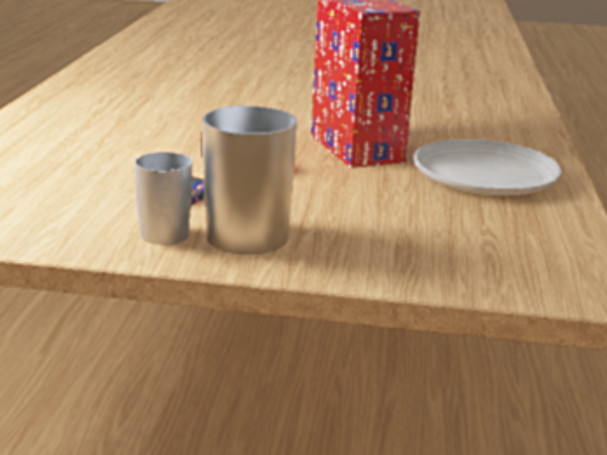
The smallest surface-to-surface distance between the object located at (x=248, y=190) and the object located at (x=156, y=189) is 10 mm.
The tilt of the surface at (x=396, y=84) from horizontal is 90 degrees.
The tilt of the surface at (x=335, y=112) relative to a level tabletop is 90 degrees.
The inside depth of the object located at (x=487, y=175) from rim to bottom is 15 mm.
